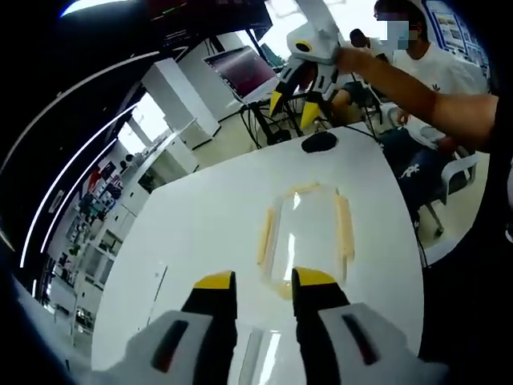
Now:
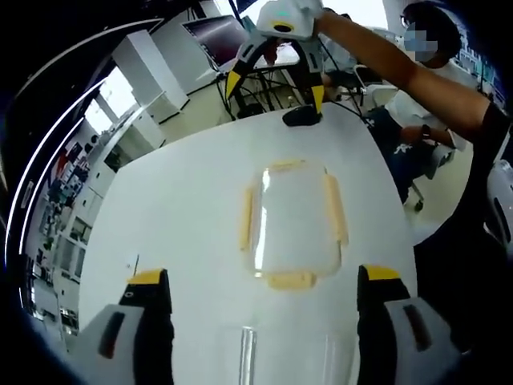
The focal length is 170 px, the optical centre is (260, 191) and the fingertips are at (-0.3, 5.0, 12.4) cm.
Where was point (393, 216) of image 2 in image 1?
[402, 235]
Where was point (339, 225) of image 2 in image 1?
[346, 242]
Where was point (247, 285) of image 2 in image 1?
[261, 296]
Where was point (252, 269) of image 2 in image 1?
[267, 282]
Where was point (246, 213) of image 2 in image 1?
[265, 232]
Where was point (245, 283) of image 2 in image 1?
[260, 294]
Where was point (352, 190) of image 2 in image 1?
[362, 210]
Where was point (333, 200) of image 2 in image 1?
[342, 219]
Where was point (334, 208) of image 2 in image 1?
[342, 226]
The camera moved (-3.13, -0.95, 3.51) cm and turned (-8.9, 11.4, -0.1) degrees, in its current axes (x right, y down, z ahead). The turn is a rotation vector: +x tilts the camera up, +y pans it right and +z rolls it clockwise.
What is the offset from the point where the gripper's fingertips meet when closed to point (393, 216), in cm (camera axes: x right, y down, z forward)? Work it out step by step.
Same point in image 1: (402, 235)
Lens distortion: noticeable, but triangulation still works here
Corrected for the turn = (402, 235) rotated by (8.9, -11.4, 0.1) degrees = (350, 204)
Disparity in x = 350 - 393 = -43 px
Pixels from centre = 350 - 260 = 90 px
Depth = (focal length · move right - pixels from centre · move ahead) / disparity = (170 · (-3.13) - 90 · 3.51) / (-43) = (-532.1 - 315.9) / (-43) = -848 / (-43) = 19.7 cm
Right of the camera ≈ 20.3 cm
Down from the camera ≈ 3.9 cm
Offset = (right, down, depth) - fingertips = (20.3, 3.9, 19.7) - (-0.3, 5.0, 12.4) = (20.6, -1.1, 7.3) cm
Between the fingers? no
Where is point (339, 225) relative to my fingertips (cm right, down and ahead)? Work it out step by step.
Same point in image 1: (346, 242)
Lens distortion: too large to triangulate
Depth by eye ≈ 22.4 cm
Right of the camera ≈ 11.4 cm
Down from the camera ≈ 5.0 cm
Offset = (right, down, depth) - fingertips = (11.4, 5.0, 22.4) - (-0.3, 5.0, 12.4) = (11.7, 0.0, 10.0) cm
Between the fingers? no
